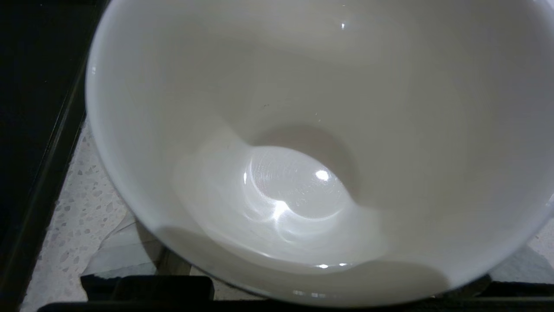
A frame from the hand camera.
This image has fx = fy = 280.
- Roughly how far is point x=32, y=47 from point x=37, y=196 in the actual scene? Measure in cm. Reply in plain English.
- The distance of point x=32, y=47 from point x=37, y=196 is about 9.9 centimeters.
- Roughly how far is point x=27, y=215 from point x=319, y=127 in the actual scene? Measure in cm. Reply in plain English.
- The distance of point x=27, y=215 from point x=319, y=127 is about 14.5 centimeters.
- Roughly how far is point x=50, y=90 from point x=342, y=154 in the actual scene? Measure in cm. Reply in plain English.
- The distance of point x=50, y=90 from point x=342, y=154 is about 17.0 centimeters.
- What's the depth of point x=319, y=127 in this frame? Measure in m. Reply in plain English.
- Point x=319, y=127 appears at a camera distance of 0.119 meters.
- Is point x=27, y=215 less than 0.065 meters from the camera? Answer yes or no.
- no
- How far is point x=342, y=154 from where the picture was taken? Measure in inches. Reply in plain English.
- The range from the camera to point x=342, y=154 is 4.8 inches.
